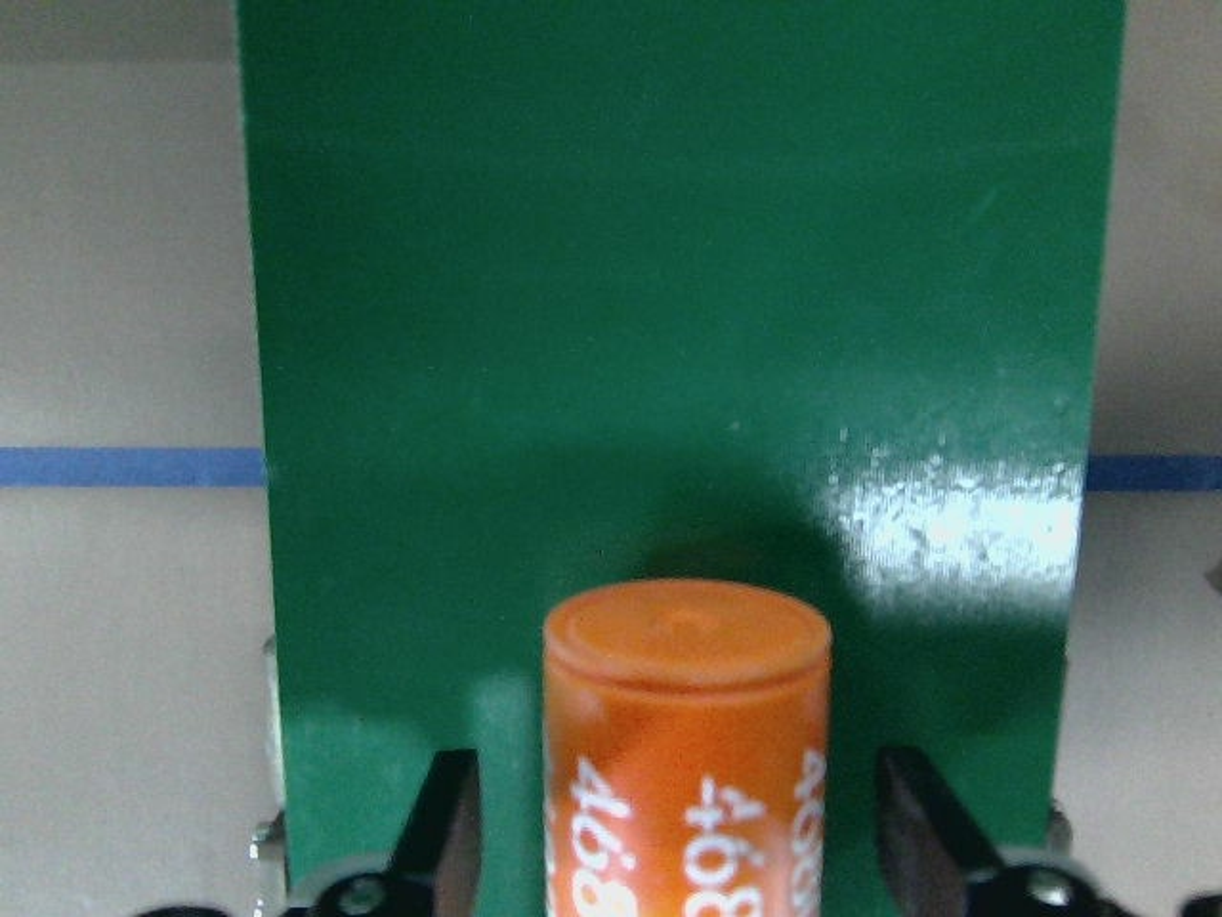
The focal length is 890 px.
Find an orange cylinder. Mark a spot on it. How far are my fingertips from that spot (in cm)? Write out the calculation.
Where the fingertips would meet: pixel (684, 779), depth: about 16.0 cm
Orange cylinder: pixel (684, 686), depth: about 12.6 cm
Forward = object depth - fingertip depth = 12.6 - 16.0 = -3.4 cm
Right of the fingertips: about -0.3 cm
Down from the fingertips: about -2.5 cm
Distance = sqrt(forward^2 + right^2 + down^2) = sqrt((-3.4)^2 + (-0.3)^2 + (-2.5)^2) = 4.2 cm
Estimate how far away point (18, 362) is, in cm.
21.9
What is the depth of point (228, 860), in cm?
24.5
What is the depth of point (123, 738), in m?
0.237
